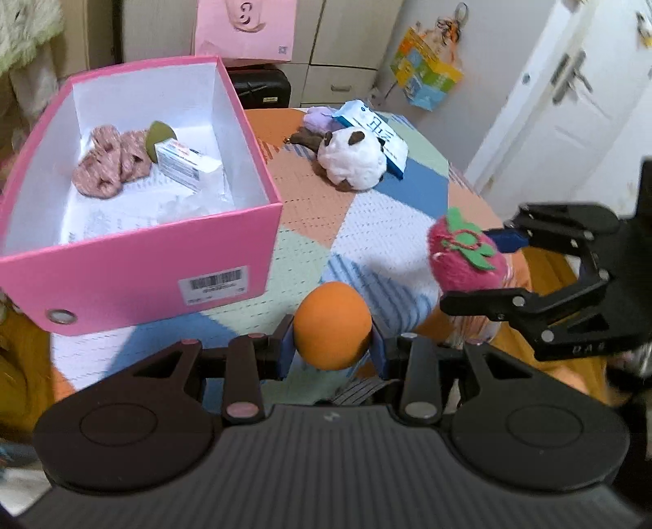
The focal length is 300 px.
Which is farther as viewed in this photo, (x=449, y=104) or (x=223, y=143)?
(x=449, y=104)

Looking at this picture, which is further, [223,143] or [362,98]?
[362,98]

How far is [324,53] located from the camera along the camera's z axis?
1030 millimetres

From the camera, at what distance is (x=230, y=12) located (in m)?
0.672

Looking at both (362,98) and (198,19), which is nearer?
(198,19)

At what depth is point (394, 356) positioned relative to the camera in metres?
0.108

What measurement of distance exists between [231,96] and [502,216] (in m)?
1.269

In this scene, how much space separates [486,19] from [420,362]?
1.065 m

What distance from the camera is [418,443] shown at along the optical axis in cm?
4.7

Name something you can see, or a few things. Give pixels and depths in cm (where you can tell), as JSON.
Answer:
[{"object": "patchwork cloth-covered table", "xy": [390, 204], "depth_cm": 37.3}, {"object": "olive-green teardrop sponge", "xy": [158, 138], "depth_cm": 28.9}, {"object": "small white carton", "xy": [181, 165], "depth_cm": 27.6}, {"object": "white-and-brown plush panda", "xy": [352, 157], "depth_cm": 32.6}, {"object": "blue-and-white packet", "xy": [376, 130]}, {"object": "smooth orange foam egg-shaped sponge", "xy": [331, 326], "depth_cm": 13.1}]

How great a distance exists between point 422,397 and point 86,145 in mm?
455

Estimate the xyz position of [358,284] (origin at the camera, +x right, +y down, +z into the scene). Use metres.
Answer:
(0.027, 0.032, 0.287)

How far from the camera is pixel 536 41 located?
0.537 m

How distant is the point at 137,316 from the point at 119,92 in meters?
0.287

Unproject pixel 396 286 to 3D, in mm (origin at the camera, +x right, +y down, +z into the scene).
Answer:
(67, 36, 296)

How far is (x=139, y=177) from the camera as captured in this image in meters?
0.292

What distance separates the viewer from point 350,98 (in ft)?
4.180

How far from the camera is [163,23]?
65.1 centimetres
